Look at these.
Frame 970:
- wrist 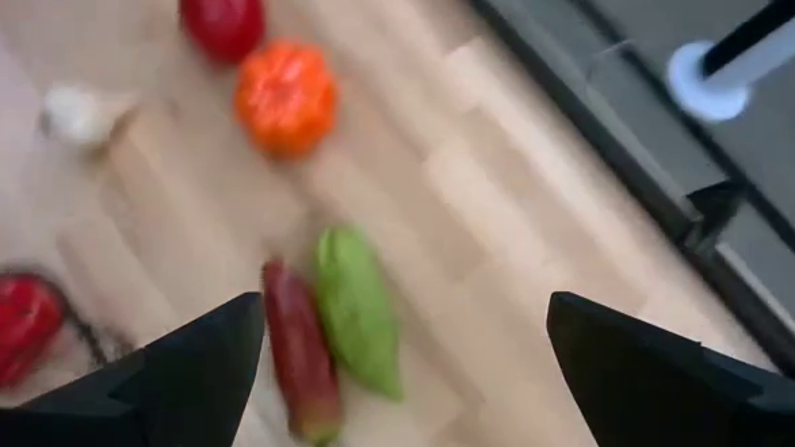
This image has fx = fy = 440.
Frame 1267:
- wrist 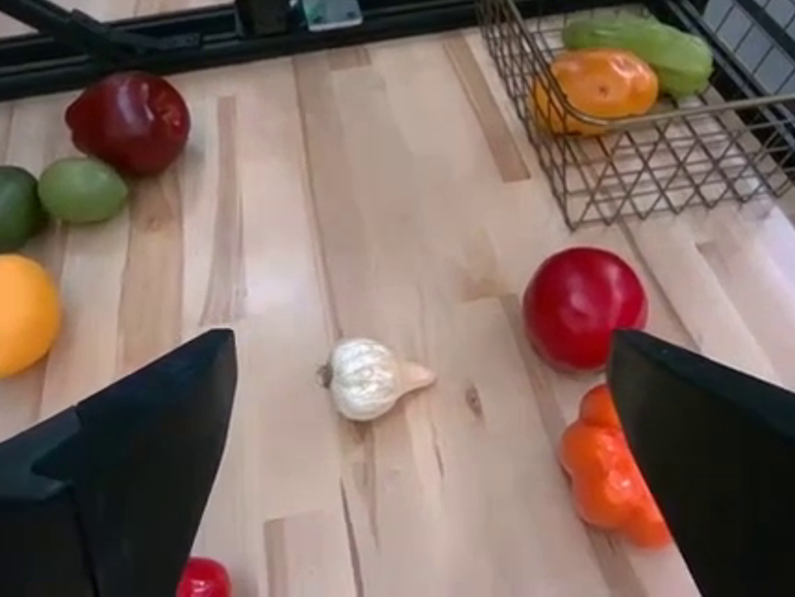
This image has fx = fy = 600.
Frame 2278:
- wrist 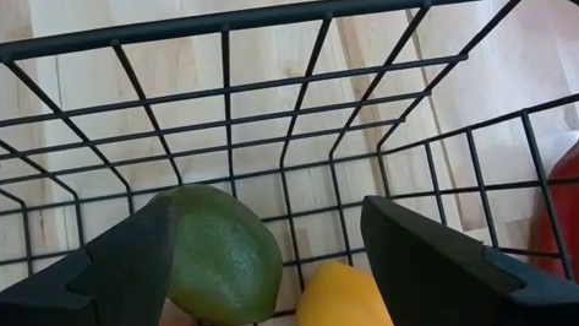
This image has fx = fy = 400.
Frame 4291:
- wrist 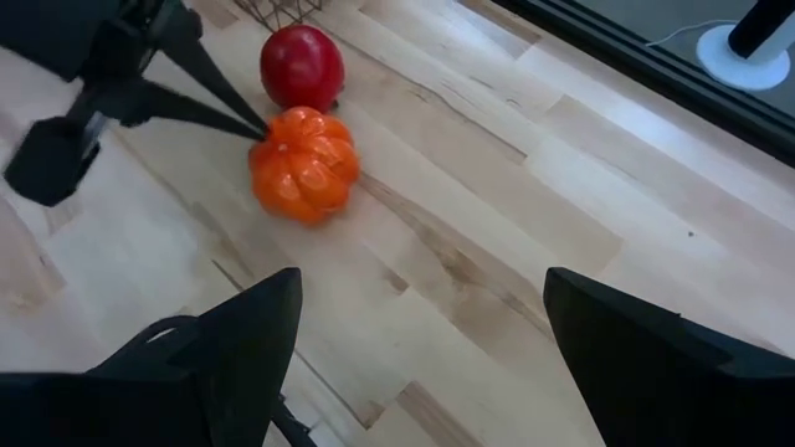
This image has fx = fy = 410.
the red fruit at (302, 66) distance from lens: 31 cm
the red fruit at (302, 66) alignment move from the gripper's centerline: Left 8 cm; up 6 cm
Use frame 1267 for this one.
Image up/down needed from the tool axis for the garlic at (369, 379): Down
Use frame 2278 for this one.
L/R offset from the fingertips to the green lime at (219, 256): Left 2 cm
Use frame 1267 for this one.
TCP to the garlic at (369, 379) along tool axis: 18 cm
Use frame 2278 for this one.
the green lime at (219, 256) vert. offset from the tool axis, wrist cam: Down 5 cm
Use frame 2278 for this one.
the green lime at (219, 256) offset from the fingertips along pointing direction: 4 cm
